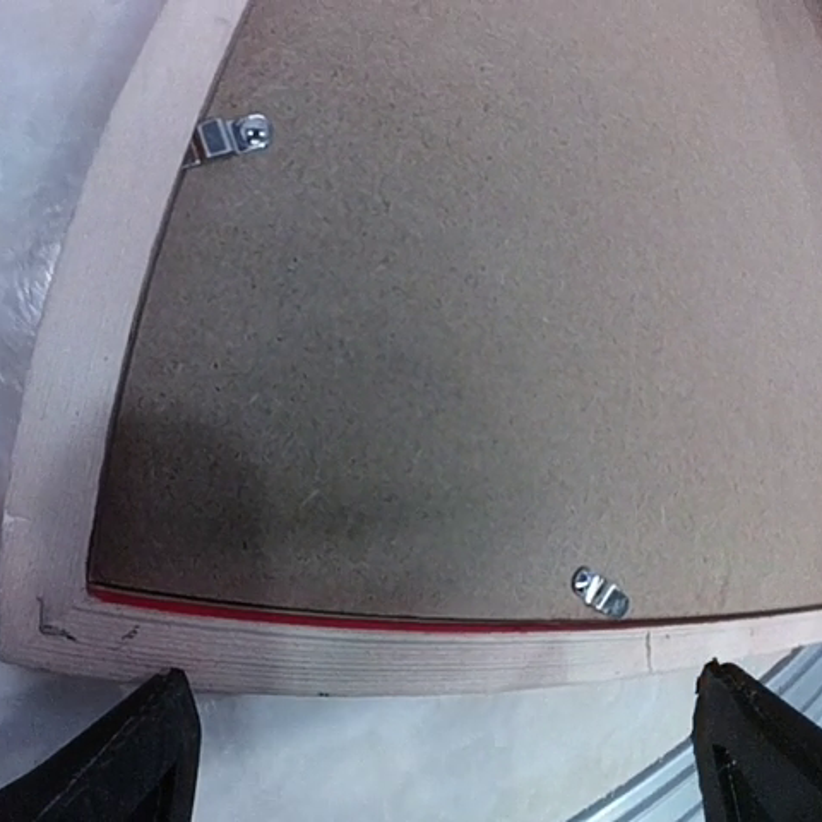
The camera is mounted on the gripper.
left or right of the gripper, the metal clip located at [218, 137]?
Answer:
The metal clip located at [218, 137]? left.
What forward distance along the gripper's axis separates the fingertips from the metal clip located at [218, 137]? Measure in m. A rough figure will do.
Answer:
Estimated 0.06 metres.
I'd like to know the vertical offset, gripper frame, from my fingers' line to the metal clip located at [218, 137]. Measure in m. A rough figure will do.
Answer:
Roughly 0.09 metres up.
